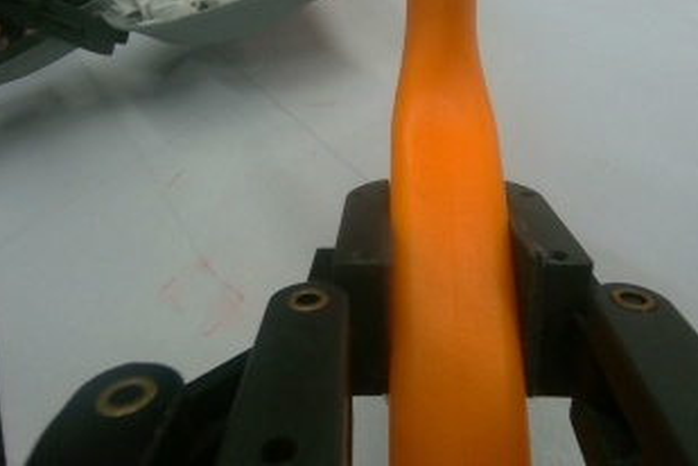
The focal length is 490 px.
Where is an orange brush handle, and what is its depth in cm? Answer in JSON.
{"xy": [459, 403], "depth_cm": 7.4}
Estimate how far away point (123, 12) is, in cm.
32.9
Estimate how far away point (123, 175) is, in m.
0.313
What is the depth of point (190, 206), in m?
0.281
